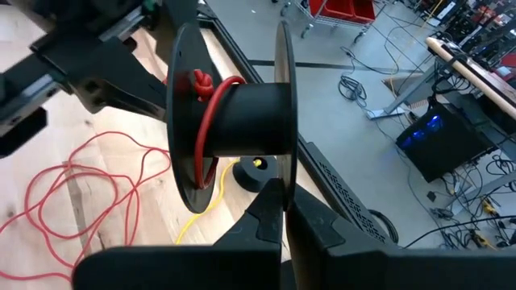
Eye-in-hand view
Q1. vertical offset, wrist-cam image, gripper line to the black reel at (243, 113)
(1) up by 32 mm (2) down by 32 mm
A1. (1)

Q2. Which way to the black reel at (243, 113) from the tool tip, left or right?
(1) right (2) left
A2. (2)

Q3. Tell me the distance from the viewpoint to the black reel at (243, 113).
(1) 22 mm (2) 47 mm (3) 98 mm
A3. (3)

